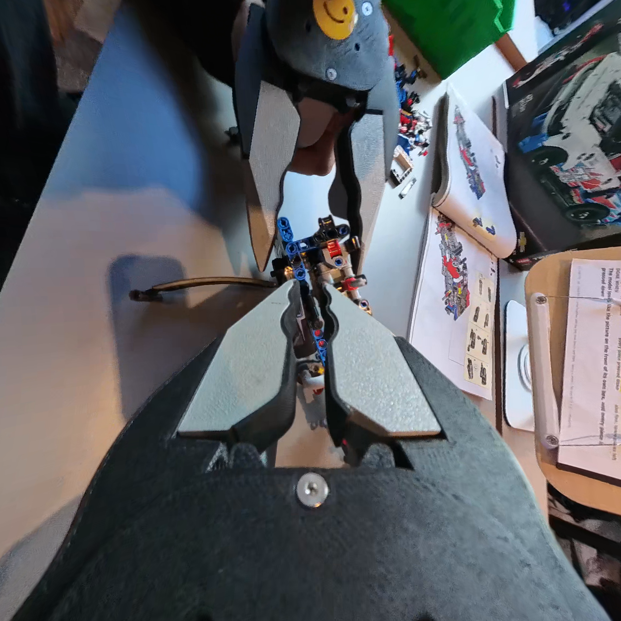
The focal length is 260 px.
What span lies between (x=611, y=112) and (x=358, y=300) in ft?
2.058

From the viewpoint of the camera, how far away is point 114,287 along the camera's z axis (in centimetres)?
18.9

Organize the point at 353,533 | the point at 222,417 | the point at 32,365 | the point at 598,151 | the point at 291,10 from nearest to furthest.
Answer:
the point at 353,533
the point at 222,417
the point at 291,10
the point at 32,365
the point at 598,151

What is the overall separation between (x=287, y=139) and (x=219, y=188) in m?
0.111

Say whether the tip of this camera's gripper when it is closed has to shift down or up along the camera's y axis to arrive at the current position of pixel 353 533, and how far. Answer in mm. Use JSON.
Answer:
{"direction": "down", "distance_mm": 52}

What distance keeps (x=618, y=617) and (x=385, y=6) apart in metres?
2.421

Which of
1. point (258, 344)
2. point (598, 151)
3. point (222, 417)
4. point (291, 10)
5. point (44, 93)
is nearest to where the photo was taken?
point (222, 417)

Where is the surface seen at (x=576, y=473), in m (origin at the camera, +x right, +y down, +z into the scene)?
(0.346, 0.213, 0.339)

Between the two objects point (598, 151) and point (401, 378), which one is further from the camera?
point (598, 151)

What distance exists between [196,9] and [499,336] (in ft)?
1.853

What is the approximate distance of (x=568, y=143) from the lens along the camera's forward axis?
47.4 centimetres

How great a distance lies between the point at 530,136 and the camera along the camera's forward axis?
1.746 ft

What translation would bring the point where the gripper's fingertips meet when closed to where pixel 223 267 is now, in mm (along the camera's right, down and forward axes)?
(-77, -24, 77)

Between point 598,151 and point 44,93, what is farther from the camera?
point 598,151

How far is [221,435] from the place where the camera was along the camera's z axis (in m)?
0.063

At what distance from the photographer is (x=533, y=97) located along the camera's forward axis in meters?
0.547

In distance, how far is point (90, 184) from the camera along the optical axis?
0.189 m

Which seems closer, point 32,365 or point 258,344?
point 258,344

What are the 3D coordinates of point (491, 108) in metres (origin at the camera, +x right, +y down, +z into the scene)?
(0.385, -0.429, 0.554)

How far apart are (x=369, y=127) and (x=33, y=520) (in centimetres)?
31.4

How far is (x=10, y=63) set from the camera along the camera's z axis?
159 millimetres

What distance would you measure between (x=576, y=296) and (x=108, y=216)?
556mm

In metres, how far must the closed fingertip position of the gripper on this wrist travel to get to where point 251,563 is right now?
0.124

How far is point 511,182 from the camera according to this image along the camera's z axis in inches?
21.22

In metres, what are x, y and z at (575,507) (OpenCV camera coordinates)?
(1.555, 1.155, 1.526)

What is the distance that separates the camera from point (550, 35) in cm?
236.0

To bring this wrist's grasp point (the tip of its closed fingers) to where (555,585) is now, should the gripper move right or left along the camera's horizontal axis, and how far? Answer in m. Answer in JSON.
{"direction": "right", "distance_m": 0.040}
